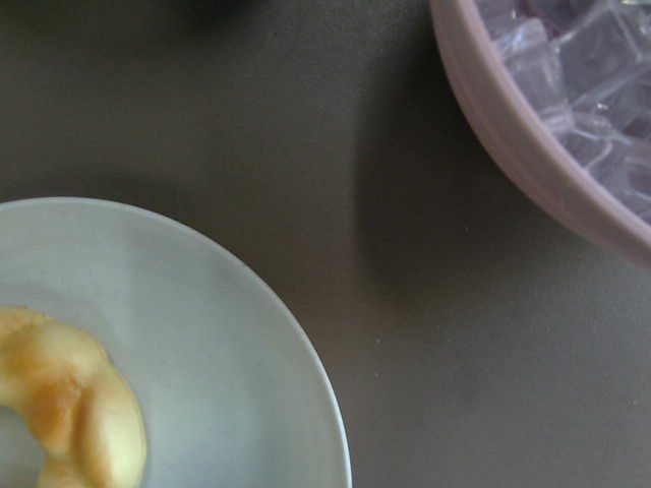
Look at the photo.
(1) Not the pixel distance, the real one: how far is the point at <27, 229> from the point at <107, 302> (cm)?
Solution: 3.9 cm
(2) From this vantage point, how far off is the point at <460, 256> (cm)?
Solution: 18.6 cm
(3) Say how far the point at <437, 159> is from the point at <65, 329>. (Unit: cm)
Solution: 15.3 cm
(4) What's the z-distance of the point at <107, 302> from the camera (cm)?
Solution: 18.3 cm
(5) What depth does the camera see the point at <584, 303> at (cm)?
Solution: 18.5 cm
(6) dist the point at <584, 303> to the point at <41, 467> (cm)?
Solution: 22.0 cm
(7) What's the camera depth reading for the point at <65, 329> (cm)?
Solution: 16.7 cm
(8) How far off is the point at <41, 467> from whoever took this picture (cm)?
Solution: 18.0 cm
